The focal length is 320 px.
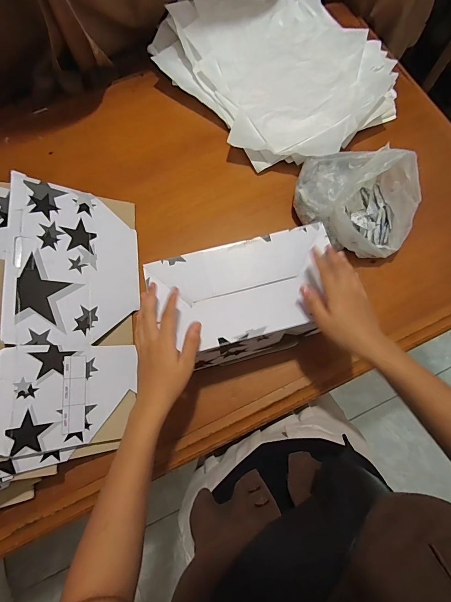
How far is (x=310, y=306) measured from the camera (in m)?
0.426

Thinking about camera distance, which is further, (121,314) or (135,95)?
(135,95)

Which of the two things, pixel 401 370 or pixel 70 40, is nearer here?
pixel 401 370

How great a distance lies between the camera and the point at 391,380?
1.269 feet

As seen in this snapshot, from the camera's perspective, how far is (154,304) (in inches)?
16.24

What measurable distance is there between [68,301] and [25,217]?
0.142 meters

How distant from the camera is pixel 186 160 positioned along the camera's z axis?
651 millimetres

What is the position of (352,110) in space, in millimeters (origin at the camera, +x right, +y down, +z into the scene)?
(242, -362, 613)

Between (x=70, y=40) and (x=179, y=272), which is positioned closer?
(x=179, y=272)

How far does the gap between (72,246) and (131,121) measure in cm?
32.8

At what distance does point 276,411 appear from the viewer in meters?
0.523

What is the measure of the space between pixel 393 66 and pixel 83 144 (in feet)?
2.150

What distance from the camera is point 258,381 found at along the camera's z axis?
1.738 ft

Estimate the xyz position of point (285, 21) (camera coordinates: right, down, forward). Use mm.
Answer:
(129, -600, 691)

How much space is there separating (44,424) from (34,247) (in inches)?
10.25

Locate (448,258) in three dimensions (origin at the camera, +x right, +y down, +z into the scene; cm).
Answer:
(40.4, -7.8, 58.3)

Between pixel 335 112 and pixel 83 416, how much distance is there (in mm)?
696

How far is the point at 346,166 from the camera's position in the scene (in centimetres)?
53.2

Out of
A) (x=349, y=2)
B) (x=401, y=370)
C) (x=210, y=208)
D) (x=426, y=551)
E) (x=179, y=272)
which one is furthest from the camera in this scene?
(x=349, y=2)

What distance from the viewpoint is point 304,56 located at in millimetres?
672

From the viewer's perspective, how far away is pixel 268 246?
19.28 inches

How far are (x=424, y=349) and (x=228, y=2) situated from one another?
1204mm

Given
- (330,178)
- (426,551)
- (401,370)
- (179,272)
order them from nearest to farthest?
1. (426,551)
2. (401,370)
3. (179,272)
4. (330,178)
